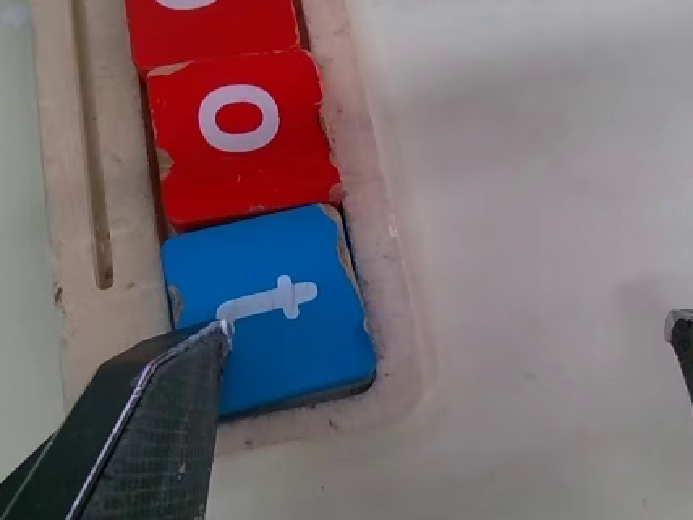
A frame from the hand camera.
Query: How much distance lies between the spot at (7, 409) and the spot at (276, 99), point to point?
A: 2 cm
B: 3 cm
C: 7 cm
Result: C: 7 cm
Query: How much distance lies between the spot at (539, 409) and the spot at (687, 230), point to point?
A: 5 cm
B: 7 cm
Result: A: 5 cm
Query: How much distance lies between the spot at (72, 355) and the spot at (360, 51), point to point?
A: 4 cm
B: 8 cm
C: 14 cm
Result: B: 8 cm
Query: Quick one: depth of the spot at (7, 409)?
A: 11 cm
B: 6 cm
C: 20 cm
D: 3 cm
Result: A: 11 cm
Query: Along the viewing direction, how far away is the spot at (539, 409)?
A: 11 cm
B: 6 cm
Result: A: 11 cm
Query: distance camera the spot at (293, 519)
A: 17 cm
B: 10 cm
Result: B: 10 cm
